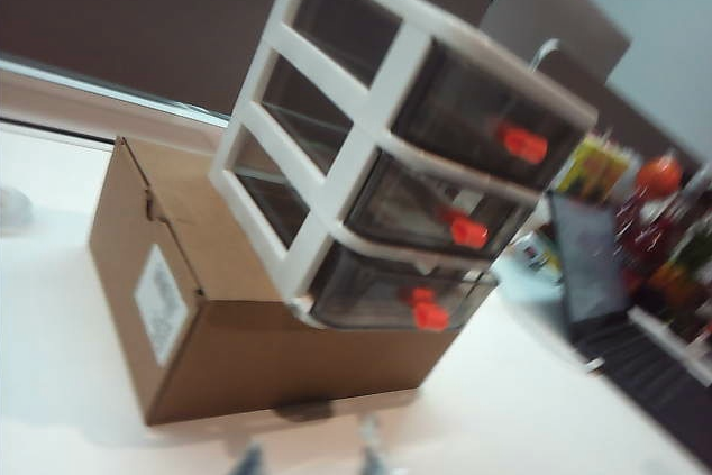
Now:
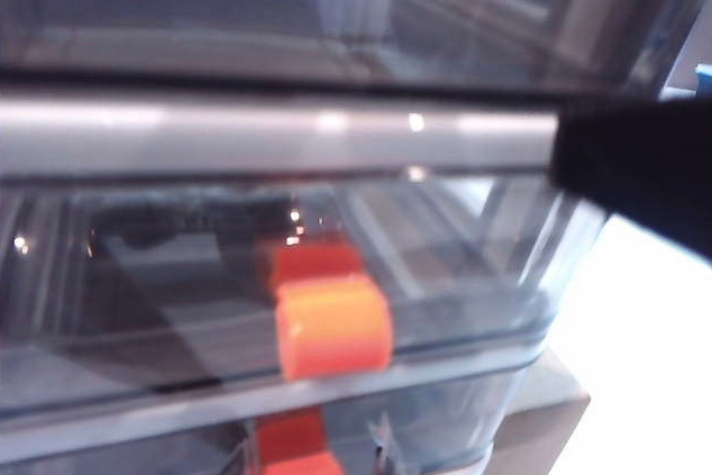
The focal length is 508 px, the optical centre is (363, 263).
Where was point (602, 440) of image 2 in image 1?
[455, 353]
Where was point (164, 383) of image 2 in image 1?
[416, 241]
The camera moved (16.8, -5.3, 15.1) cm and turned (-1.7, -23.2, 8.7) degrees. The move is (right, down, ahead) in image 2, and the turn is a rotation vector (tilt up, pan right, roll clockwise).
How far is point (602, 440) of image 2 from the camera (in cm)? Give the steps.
Same point in image 1: (455, 353)
Lens distortion: small
With the camera's turn undone = (455, 353) rotated by (1.7, 23.2, -8.7) degrees = (712, 317)
Disparity in y = 317 - 440 = -123 px
Pixels from centre = 317 - 263 = 54 px
Depth = (focal length * move down - pixels from centre * move ahead) / disparity = (508 * (-5.3) - 54 * 15.1) / (-123) = (-2692.4 - 815.4) / (-123) = -3507.8 / (-123) = 28.5 cm
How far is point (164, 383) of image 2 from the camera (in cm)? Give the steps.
Same point in image 1: (416, 241)
Lens distortion: small
With the camera's turn undone = (416, 241) rotated by (1.7, 23.2, -8.7) degrees = (640, 196)
Disparity in x = 640 - 164 = 476 px
Pixels from centre = 640 - 363 = 277 px
Depth = (focal length * move right - pixels from centre * move ahead) / disparity = (508 * 16.8 - 277 * 15.1) / 476 = (8534.4 - 4182.7) / 476 = 4351.7 / 476 = 9.1 cm
